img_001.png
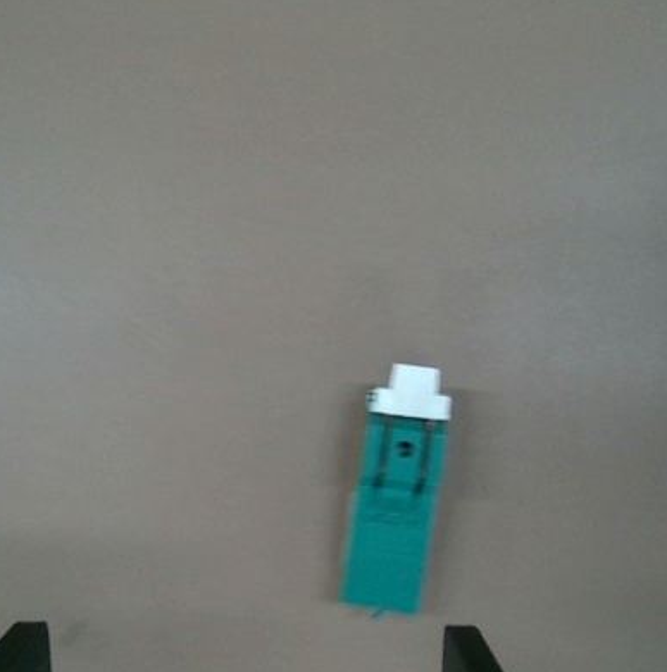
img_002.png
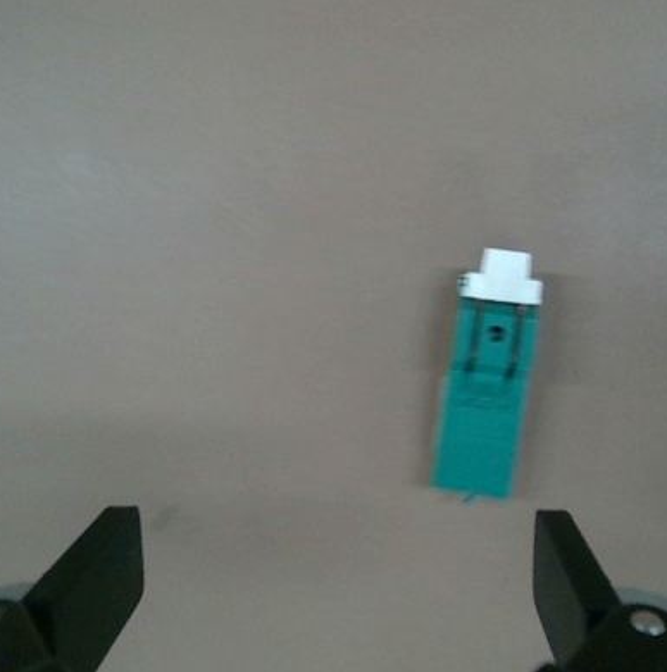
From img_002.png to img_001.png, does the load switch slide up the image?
No.
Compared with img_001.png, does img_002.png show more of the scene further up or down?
Down.
